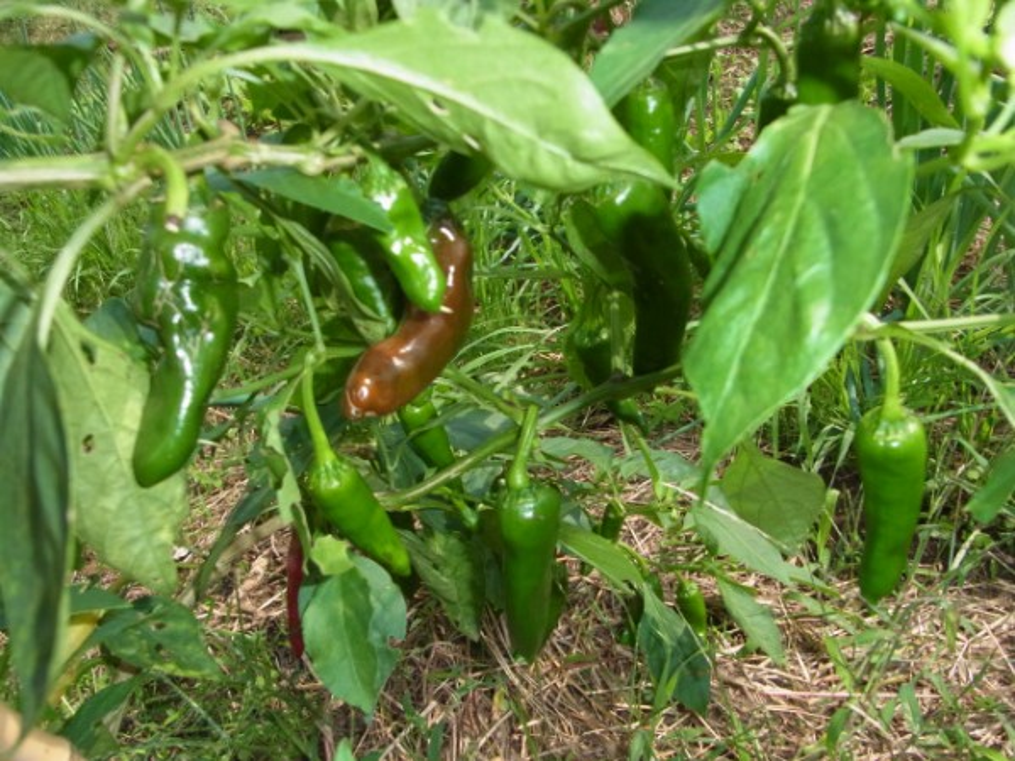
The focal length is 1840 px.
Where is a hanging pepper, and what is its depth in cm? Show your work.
Pixel: (181, 328)
Edge pixels: (164, 477), (198, 186)
Size in the image = √((198 − 164)² + (477 − 186)²) = 293 px
Real size ≈ 9.0 cm
Distance from the camera = focal length × real size / size in the image = 1840 × 9.0 / 293 = 56.5 cm
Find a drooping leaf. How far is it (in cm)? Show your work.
Pixel: (491, 97)
Edge pixels: (308, 46), (670, 178)
Size in the image = √((670 − 308)² + (178 − 46)²) = 385 px
Real size ≈ 9.8 cm
Distance from the camera = focal length × real size / size in the image = 1840 × 9.8 / 385 = 46.8 cm
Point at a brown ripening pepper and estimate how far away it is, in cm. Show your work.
Pixel: (416, 337)
Edge pixels: (367, 416), (471, 247)
Size in the image = √((471 − 367)² + (416 − 247)²) = 198 px
Real size ≈ 6.9 cm
Distance from the camera = focal length × real size / size in the image = 1840 × 6.9 / 198 = 64.1 cm
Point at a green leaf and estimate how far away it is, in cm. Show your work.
Pixel: (792, 259)
Edge pixels: (707, 465), (856, 104)
Size in the image = √((856 − 707)² + (465 − 104)²) = 391 px
Real size ≈ 9.9 cm
Distance from the camera = focal length × real size / size in the image = 1840 × 9.9 / 391 = 46.6 cm
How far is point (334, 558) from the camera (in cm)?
68.9
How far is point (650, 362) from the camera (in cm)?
69.4
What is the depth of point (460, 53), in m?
0.468
